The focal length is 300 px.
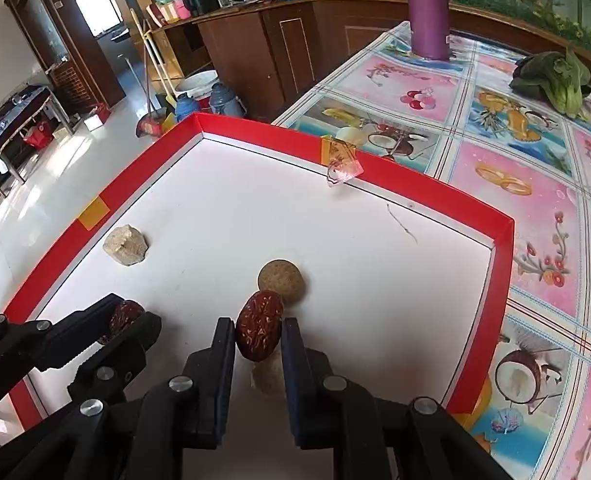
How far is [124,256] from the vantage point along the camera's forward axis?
6.77 inches

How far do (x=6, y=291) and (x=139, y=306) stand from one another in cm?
217.8

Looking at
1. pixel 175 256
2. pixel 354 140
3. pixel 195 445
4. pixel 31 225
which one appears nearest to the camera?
pixel 195 445

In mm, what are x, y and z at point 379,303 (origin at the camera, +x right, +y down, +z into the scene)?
(45, 33, 152)

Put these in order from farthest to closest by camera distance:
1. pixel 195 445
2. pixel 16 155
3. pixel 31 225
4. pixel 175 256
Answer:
pixel 16 155 → pixel 31 225 → pixel 175 256 → pixel 195 445

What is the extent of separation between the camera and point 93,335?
117mm

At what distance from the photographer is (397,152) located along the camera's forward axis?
0.23m

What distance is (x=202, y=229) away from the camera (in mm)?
192

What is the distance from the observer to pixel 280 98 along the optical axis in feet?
4.65

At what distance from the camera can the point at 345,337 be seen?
0.14m

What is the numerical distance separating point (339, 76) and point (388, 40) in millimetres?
181

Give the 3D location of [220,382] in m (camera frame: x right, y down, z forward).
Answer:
(-0.021, 0.042, 0.078)

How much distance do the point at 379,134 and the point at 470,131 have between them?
9.6 cm

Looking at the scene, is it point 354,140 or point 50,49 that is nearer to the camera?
point 354,140

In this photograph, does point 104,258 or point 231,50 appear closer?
point 104,258

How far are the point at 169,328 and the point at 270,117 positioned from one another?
1587 mm

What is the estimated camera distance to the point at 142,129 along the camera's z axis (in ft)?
6.31

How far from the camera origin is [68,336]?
10.0 cm

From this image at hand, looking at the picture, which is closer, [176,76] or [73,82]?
[176,76]

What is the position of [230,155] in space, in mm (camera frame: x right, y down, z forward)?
(-52, -71, 237)

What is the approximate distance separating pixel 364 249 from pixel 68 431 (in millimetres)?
163

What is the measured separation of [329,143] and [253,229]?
7.4 cm

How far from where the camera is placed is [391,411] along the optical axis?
0.230 feet
